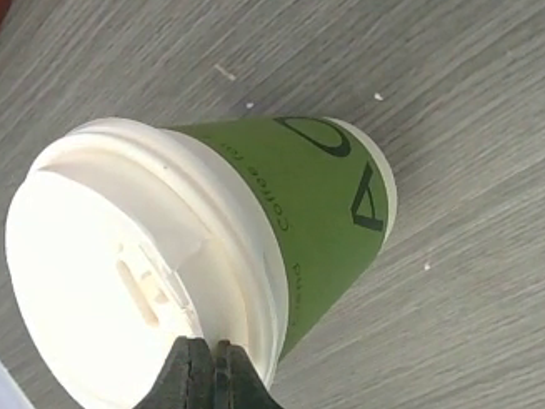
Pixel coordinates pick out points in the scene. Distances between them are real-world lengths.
how far is it the point at (437, 349) to the point at (404, 54)
0.125 m
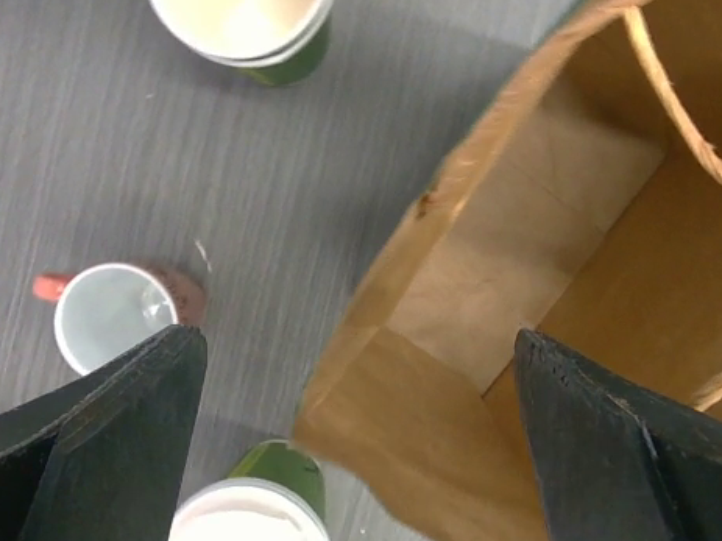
how far is it the point at (488, 258) to the point at (337, 2)
0.197 m
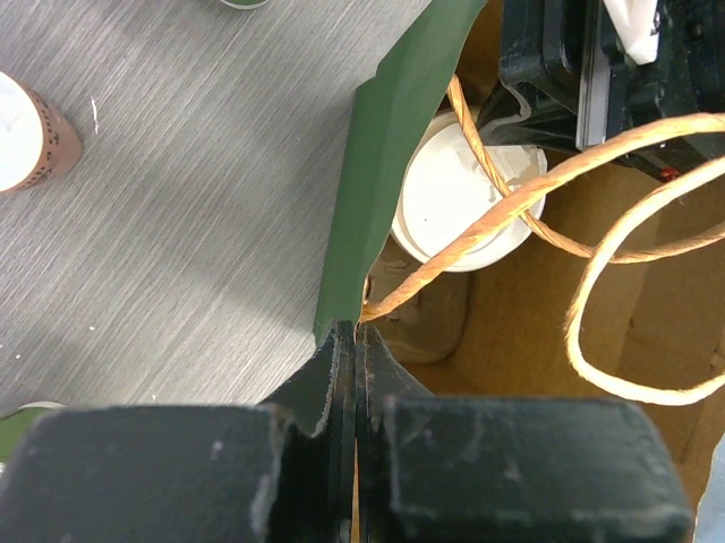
how far is it the point at (323, 466) to the point at (544, 154)
0.249 m
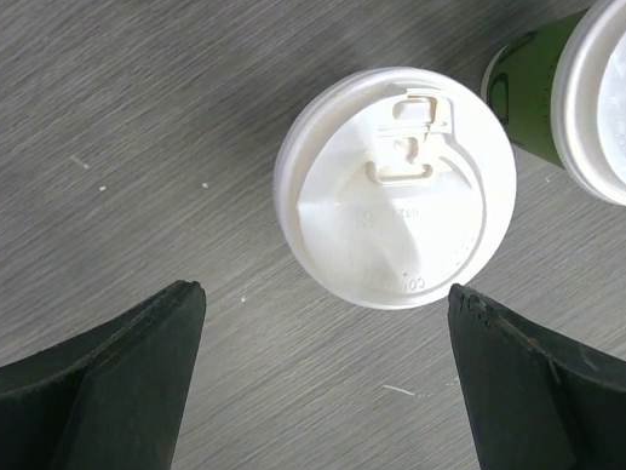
how far is it the point at (93, 78) to the point at (603, 440)
0.267 m
